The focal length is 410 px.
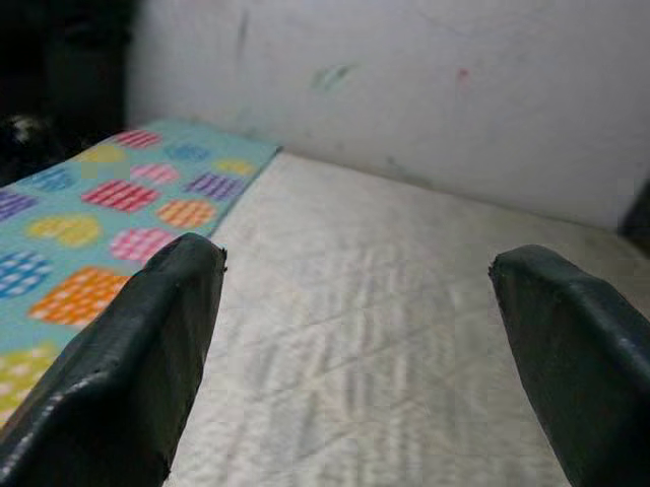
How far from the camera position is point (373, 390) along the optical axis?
1.974 feet

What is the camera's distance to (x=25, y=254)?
0.69 metres

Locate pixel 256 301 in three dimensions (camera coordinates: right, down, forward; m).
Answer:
(-0.121, 0.107, 0.716)

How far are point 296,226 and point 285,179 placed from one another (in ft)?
0.94

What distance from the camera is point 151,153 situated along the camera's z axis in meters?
1.14

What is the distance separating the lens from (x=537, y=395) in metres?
0.09

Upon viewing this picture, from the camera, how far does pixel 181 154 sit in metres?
1.18

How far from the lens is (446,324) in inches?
30.71

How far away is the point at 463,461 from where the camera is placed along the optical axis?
21.00 inches

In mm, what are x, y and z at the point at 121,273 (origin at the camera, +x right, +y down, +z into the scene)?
(-345, 57, 699)

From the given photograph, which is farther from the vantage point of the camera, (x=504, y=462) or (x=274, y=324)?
(x=274, y=324)

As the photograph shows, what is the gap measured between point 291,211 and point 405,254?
0.973ft

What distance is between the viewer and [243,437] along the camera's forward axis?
0.49 metres

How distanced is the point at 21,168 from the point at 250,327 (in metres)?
0.78

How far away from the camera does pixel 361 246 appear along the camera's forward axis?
3.166 ft

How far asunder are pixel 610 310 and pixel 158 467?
78 mm

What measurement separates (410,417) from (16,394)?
0.48m

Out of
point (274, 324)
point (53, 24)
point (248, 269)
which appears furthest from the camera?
point (53, 24)

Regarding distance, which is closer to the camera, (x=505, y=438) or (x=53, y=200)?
(x=505, y=438)

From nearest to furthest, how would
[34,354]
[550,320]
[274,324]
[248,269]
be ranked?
[550,320]
[34,354]
[274,324]
[248,269]

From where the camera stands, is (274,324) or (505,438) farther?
(274,324)

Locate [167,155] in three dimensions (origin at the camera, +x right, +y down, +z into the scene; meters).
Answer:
(-0.443, -0.232, 1.153)

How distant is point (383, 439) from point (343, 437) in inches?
2.06
